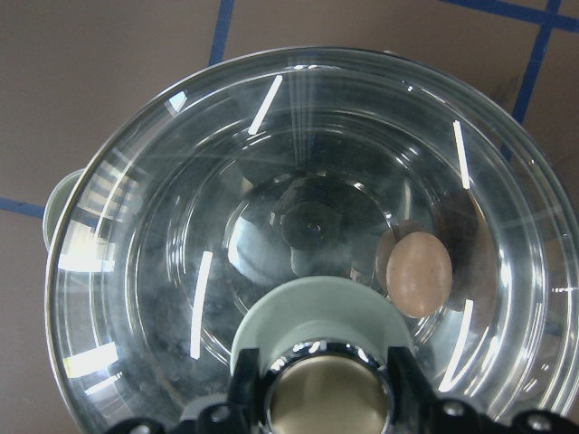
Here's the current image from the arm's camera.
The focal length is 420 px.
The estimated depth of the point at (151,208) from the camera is 22.5 centimeters.
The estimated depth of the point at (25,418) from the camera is 38.6 centimeters.
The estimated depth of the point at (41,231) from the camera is 35.7 centimeters.
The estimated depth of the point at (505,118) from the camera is 18.2 centimeters.
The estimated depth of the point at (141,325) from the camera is 22.6 centimeters.
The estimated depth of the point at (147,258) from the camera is 23.3 centimeters.
